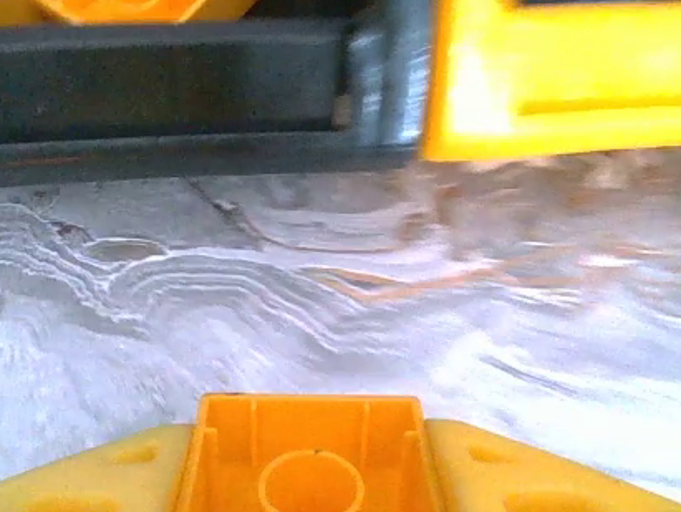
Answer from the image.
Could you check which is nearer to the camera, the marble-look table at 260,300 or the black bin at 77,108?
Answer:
the black bin
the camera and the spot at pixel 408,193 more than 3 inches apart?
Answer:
yes
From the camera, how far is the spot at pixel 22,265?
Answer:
5.3 inches
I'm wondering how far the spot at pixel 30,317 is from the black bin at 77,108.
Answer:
1.9 inches
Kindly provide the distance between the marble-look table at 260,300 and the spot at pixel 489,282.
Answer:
2.0 inches
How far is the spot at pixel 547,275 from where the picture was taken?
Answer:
6.0 inches
